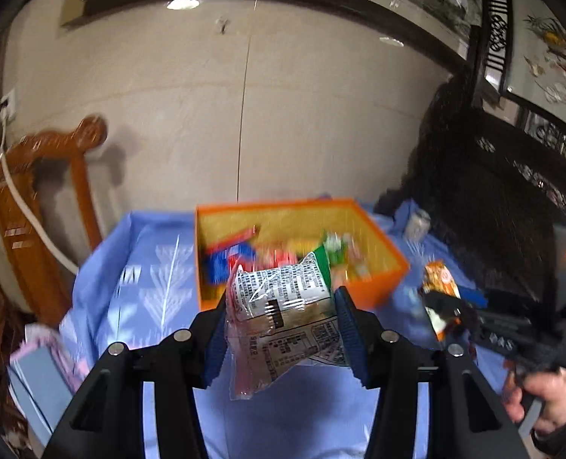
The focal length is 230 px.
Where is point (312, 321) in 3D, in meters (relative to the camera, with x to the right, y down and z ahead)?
(0.014, 0.044, 0.105)

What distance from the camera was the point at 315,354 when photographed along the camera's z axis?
10.1cm

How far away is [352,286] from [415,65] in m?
0.593

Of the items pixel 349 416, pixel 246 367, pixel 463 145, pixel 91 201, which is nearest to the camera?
pixel 246 367

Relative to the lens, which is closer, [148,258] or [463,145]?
[148,258]

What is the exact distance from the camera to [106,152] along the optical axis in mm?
396

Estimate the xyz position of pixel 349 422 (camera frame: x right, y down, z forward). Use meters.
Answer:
(0.096, 0.277, 0.238)

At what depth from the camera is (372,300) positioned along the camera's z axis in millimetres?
376

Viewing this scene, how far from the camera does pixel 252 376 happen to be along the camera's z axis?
90 mm

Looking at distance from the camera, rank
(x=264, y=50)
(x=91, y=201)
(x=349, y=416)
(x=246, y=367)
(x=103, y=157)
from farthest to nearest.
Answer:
1. (x=103, y=157)
2. (x=264, y=50)
3. (x=91, y=201)
4. (x=349, y=416)
5. (x=246, y=367)

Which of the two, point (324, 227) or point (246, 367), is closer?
point (246, 367)

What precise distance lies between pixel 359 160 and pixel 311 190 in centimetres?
15.8

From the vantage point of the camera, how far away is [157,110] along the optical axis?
0.386 meters

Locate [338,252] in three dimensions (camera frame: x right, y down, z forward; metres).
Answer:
(0.096, 0.040, 0.394)

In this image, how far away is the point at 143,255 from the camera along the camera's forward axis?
43.8 cm

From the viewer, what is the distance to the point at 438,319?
0.553 ft

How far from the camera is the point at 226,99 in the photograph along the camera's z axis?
1.366 feet

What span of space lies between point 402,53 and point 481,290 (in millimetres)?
644

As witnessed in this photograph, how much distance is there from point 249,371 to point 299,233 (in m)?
0.435

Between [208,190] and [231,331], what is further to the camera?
[208,190]

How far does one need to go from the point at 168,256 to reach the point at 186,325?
0.173m

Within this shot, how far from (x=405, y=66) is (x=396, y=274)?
524 millimetres

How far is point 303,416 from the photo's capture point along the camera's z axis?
9.65 inches
